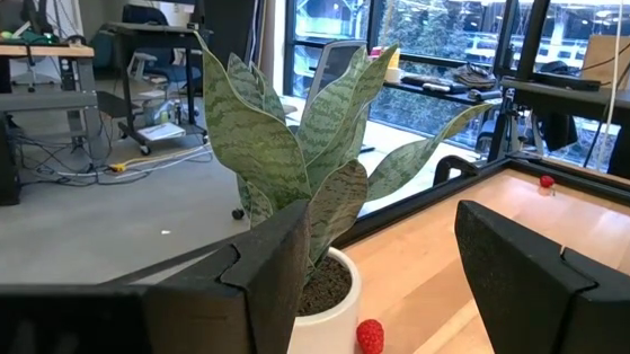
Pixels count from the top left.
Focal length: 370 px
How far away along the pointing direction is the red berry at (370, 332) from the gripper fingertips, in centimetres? 14.1 cm.
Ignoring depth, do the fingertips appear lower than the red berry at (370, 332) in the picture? No.
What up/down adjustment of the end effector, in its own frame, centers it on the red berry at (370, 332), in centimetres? Down by 19.1 cm.
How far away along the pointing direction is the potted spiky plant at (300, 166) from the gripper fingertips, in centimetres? 8.9 cm.
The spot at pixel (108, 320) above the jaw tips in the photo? No.
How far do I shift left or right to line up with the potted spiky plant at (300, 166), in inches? Left by 1.5 in.
